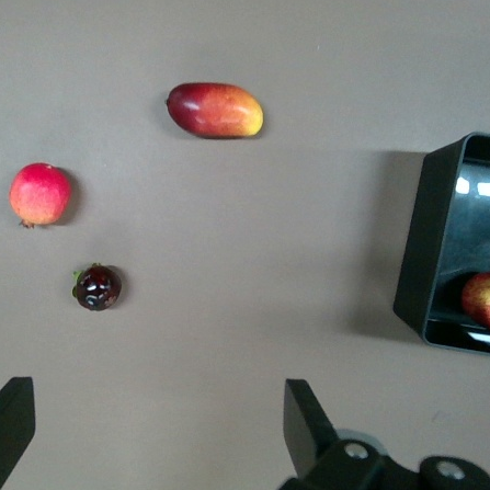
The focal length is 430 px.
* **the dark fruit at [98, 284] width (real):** 5.9 cm
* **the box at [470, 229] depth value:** 56.0 cm
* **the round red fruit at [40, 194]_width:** 7.6 cm
